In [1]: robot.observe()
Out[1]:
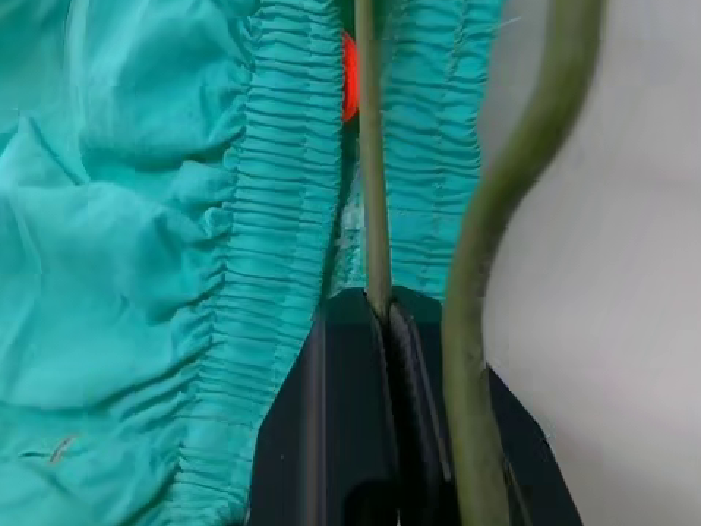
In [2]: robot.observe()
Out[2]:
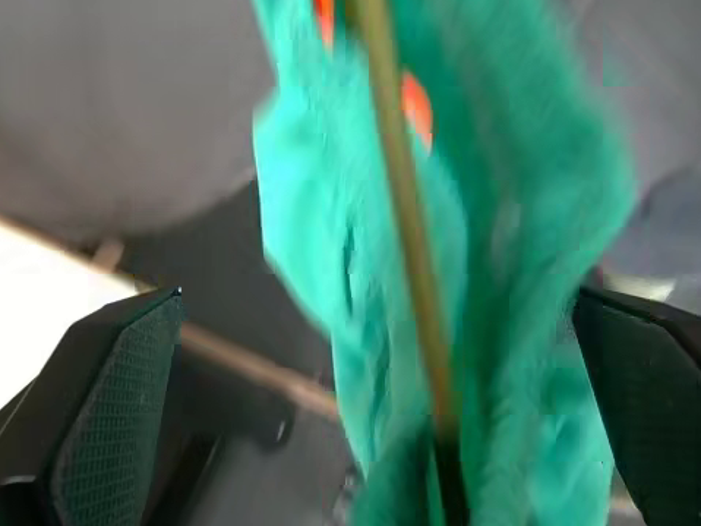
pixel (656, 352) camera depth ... 8.1cm
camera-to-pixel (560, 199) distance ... 8.9cm
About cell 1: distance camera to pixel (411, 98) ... 10.6cm
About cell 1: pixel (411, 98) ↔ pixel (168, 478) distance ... 7.9cm
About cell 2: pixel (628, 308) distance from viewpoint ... 8.6cm
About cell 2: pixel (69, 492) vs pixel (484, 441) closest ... Pixel (69, 492)
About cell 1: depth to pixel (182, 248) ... 10.8cm
